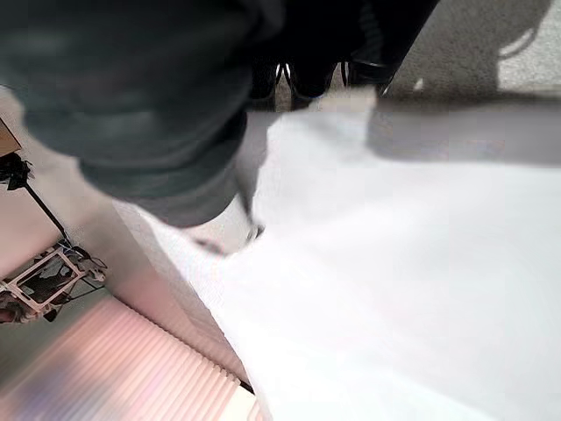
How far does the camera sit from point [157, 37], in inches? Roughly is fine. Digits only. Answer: 4
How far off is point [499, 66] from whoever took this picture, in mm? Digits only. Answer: 546
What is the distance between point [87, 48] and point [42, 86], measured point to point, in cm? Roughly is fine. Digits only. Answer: 3
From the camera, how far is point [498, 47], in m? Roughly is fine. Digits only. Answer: 0.53
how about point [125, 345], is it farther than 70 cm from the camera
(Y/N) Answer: Y
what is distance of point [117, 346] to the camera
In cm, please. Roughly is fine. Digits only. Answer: 171
